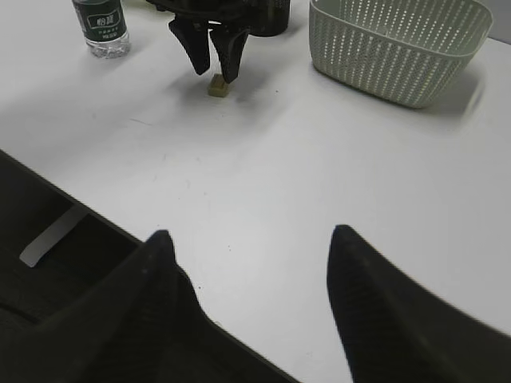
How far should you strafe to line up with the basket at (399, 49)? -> 17.0 cm right.
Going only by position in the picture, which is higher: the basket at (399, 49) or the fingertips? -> The basket at (399, 49).
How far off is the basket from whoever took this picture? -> Approximately 44.2 cm.
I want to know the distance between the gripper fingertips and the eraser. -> Approximately 41.0 cm.
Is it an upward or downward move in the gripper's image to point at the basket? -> Up.
